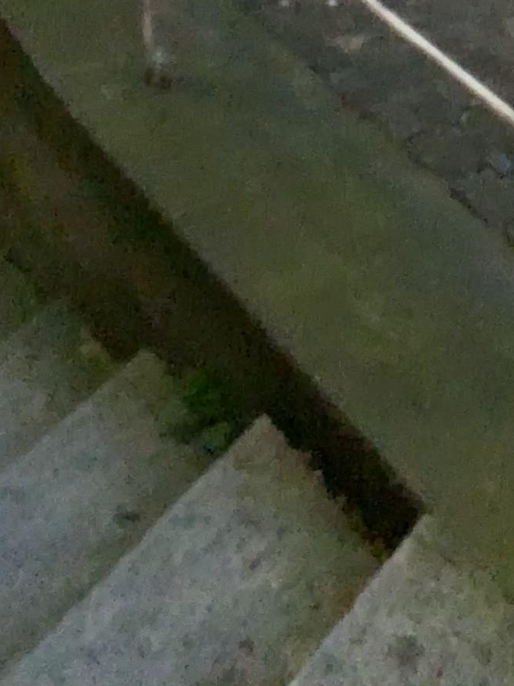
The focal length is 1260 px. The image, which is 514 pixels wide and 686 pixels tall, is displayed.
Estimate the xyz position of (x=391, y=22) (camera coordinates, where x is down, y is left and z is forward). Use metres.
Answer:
(-0.37, -0.16, 1.42)

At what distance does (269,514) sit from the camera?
1.74m

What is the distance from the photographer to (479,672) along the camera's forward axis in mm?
1389

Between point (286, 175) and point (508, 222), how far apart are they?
0.35 metres

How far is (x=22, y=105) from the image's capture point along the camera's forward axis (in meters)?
2.44

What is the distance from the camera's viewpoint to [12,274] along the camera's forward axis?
2.83m

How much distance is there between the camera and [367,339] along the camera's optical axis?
1.70m

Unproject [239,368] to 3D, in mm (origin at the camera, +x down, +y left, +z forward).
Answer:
(37, 26, 1941)

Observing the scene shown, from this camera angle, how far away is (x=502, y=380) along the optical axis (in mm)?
1668

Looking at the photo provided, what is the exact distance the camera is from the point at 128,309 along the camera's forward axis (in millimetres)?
2314

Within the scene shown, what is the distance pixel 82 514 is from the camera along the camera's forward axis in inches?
76.4

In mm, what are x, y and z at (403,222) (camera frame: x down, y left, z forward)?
(-180, -218, 1862)

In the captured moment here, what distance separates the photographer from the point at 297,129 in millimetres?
2003
